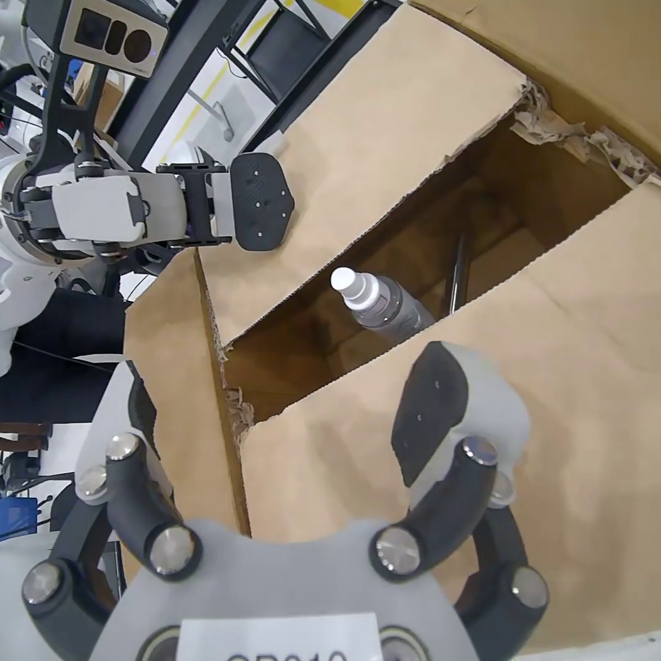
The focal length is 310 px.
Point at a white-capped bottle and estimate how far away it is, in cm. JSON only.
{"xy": [373, 305], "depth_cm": 20.0}
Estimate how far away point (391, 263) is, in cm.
31.4
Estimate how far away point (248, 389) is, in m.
0.234
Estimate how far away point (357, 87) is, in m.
0.190
